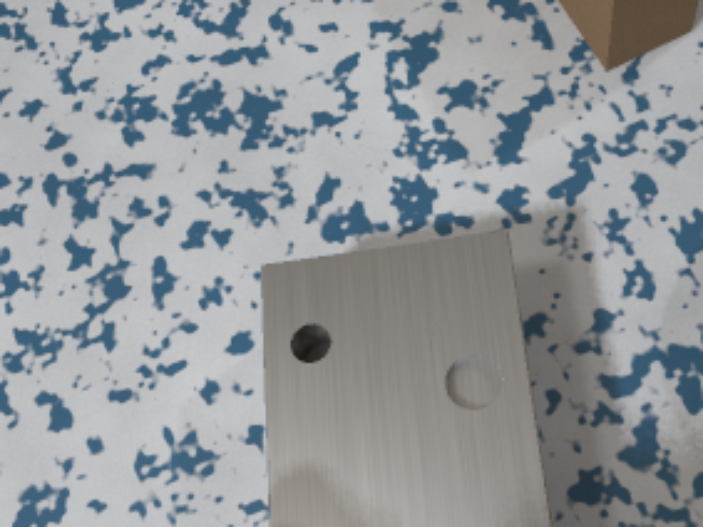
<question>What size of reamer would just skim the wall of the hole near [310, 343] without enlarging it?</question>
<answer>approximately 1 cm</answer>
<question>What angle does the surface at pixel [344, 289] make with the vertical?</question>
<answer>approximately 90 degrees</answer>
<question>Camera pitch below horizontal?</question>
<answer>approximately 64 degrees</answer>
